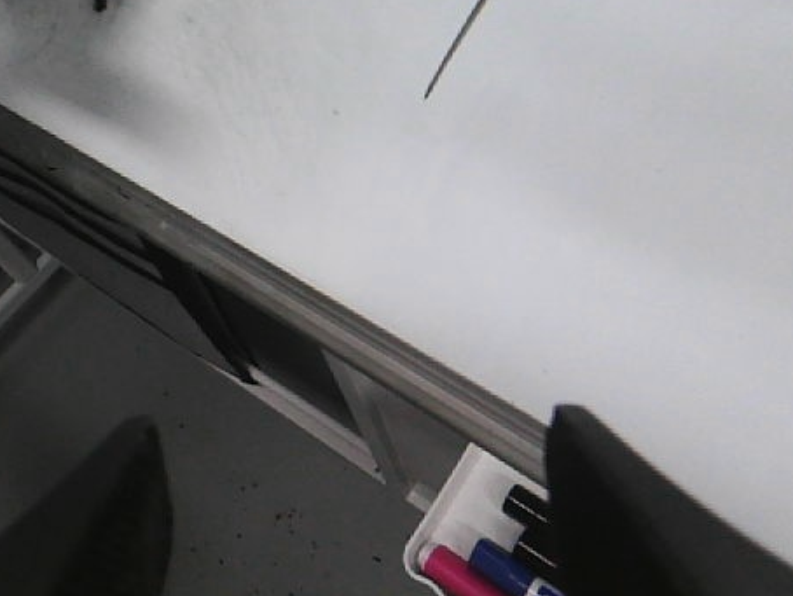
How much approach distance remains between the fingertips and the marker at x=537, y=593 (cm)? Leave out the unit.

22.0

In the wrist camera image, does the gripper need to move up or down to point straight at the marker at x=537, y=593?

down

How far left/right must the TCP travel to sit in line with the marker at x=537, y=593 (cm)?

9.0 right

